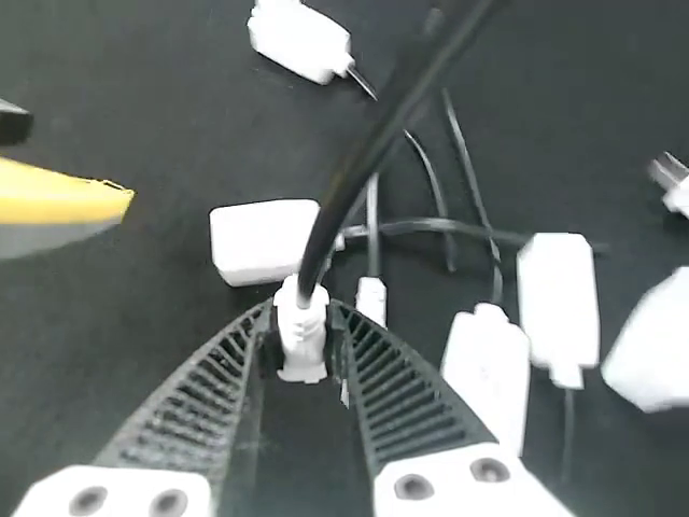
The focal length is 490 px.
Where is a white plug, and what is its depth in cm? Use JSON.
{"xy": [556, 271], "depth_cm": 19.6}
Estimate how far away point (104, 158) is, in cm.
26.3
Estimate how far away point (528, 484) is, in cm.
7.4
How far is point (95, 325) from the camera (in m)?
0.225
